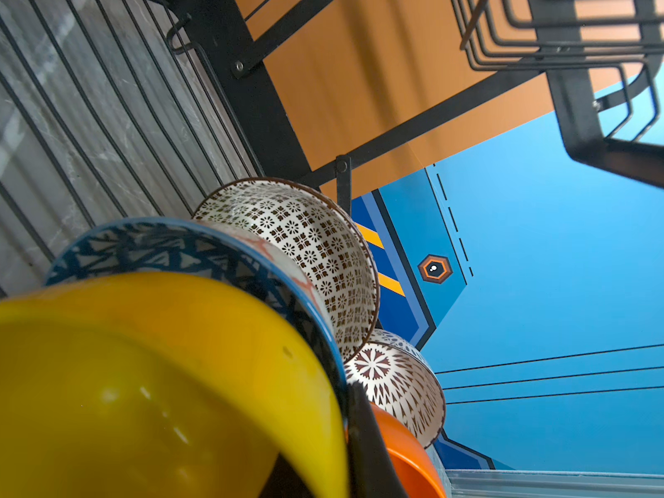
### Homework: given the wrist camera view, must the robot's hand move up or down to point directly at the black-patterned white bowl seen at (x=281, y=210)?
Up

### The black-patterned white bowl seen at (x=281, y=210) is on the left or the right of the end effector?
Left

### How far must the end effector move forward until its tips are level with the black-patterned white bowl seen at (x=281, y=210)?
Roughly 11.7 centimeters

